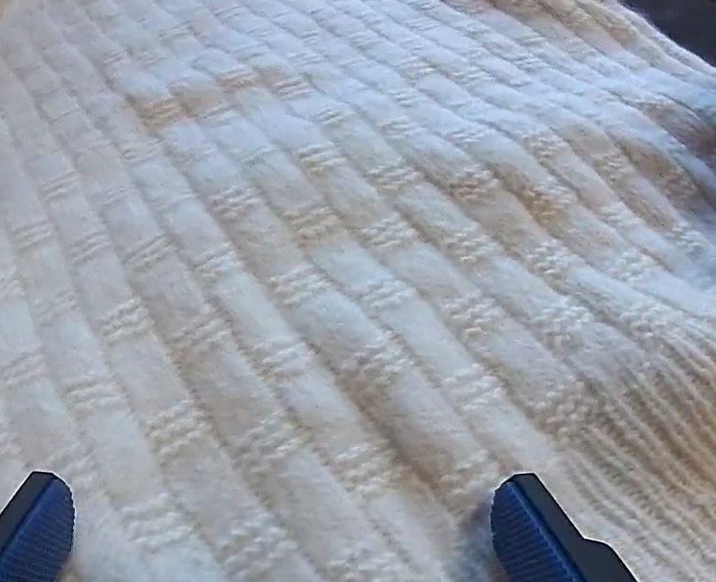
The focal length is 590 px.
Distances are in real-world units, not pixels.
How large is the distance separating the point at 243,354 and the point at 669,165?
0.16 m

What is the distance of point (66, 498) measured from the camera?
10.8 centimetres

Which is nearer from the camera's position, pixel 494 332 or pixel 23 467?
pixel 23 467

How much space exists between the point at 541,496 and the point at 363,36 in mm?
209

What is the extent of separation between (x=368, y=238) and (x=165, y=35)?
17.0 centimetres

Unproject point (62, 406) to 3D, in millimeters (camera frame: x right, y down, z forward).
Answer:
(-73, 28, 131)

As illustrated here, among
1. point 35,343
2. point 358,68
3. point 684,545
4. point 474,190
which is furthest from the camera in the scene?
point 358,68

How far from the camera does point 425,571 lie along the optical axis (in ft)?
0.36

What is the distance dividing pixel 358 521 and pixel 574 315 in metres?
0.07

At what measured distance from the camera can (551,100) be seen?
209mm

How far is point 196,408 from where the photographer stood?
0.435ft

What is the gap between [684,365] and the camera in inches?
5.07

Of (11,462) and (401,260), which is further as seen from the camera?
(401,260)

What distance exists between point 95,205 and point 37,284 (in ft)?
0.12

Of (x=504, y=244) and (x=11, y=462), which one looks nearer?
(x=11, y=462)

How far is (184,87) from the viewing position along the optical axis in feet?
0.73

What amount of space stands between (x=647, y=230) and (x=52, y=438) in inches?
7.04

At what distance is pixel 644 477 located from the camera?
0.12 meters

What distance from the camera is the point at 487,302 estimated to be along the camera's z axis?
151 millimetres

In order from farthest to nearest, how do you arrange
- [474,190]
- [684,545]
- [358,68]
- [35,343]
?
[358,68]
[474,190]
[35,343]
[684,545]

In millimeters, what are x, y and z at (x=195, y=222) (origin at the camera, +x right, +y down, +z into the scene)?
(-49, -21, 172)

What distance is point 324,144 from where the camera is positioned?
195mm

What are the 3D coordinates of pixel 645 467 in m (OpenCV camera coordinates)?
(0.067, 0.039, 0.120)
